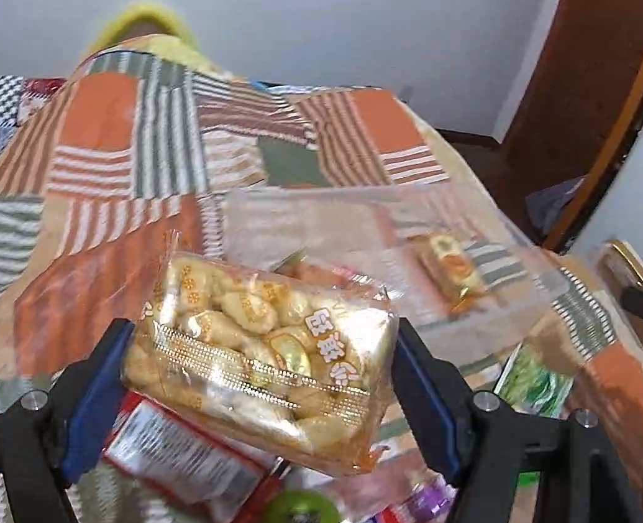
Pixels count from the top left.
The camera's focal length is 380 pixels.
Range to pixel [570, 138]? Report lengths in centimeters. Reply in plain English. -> The z-distance from the camera to pixel [570, 138] is 171.0cm.
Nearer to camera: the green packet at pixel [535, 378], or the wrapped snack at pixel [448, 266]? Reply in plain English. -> Between the wrapped snack at pixel [448, 266] and the green packet at pixel [535, 378], the nearer to the camera turns out to be the green packet.
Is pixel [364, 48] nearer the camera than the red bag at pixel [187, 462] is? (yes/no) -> No.
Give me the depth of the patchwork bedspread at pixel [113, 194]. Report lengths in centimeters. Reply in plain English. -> From the lens, the patchwork bedspread at pixel [113, 194] is about 43.9cm away.
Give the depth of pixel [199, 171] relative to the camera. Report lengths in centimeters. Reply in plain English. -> From where the picture was taken, pixel [199, 171] is about 48.7cm away.
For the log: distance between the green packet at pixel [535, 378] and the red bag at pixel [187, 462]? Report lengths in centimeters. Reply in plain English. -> Between the green packet at pixel [535, 378] and the red bag at pixel [187, 462], the distance is 26.1cm.
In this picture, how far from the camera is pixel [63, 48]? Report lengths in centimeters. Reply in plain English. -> The scene depth at pixel [63, 48] is 102.2cm.
